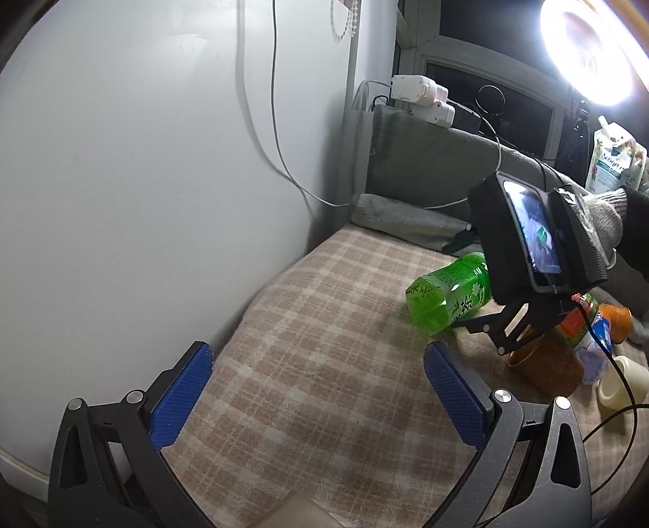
Operator: How far does the camera sit from the white wall near (141,162)?
Robot: 0.128 m
Operator: How far does the camera sit from the spot at pixel (341,55)?
Robot: 0.303 m
Operator: How far does the camera sit from the spot at pixel (278,126)?
Robot: 0.254 m
Operator: How far does the camera sit from the spot at pixel (426,434)?
Robot: 0.153 m
Operator: How far does the camera sit from the spot at pixel (118,319)?
Robot: 0.143 m
Operator: How far does the camera sit from the spot at pixel (482,145)?
Robot: 0.313 m
Operator: Which is farther out, the spot at pixel (430,302) or the spot at pixel (280,255)?
Robot: the spot at pixel (280,255)
